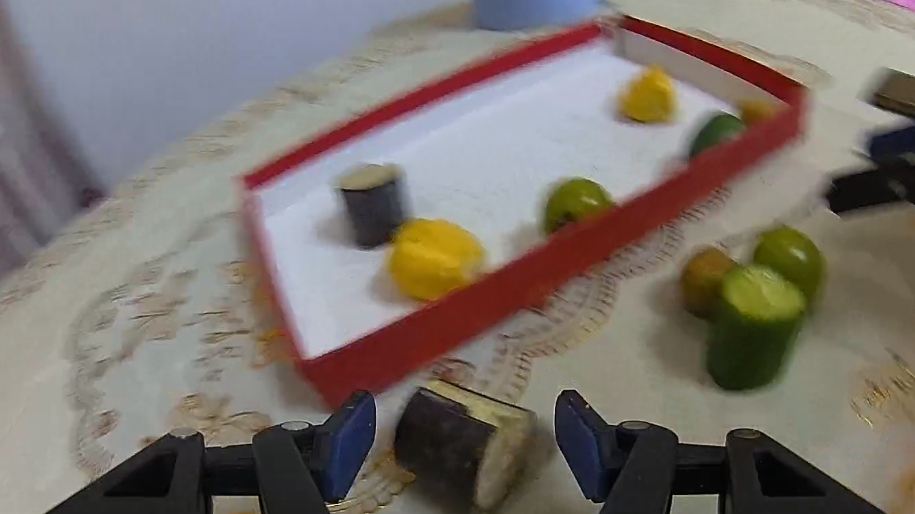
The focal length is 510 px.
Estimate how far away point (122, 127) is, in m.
0.97
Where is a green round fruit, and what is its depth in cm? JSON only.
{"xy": [574, 199], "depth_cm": 20.7}
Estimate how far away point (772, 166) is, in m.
0.24
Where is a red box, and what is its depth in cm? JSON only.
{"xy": [377, 359], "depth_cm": 18.7}
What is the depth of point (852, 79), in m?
0.30
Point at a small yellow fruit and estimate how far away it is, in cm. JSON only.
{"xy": [434, 258], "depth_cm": 21.3}
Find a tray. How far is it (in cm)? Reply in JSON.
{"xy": [483, 138], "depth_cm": 32.3}
